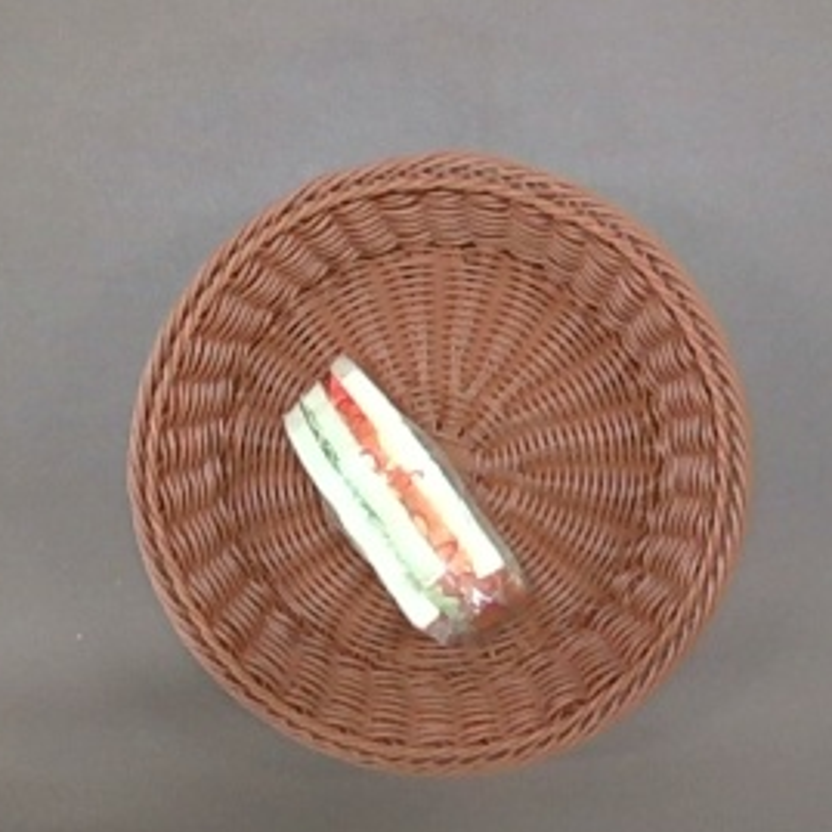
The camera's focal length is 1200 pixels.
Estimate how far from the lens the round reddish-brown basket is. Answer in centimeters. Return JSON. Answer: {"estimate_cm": 60.1}
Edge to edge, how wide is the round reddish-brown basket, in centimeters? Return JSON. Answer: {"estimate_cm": 29.0}
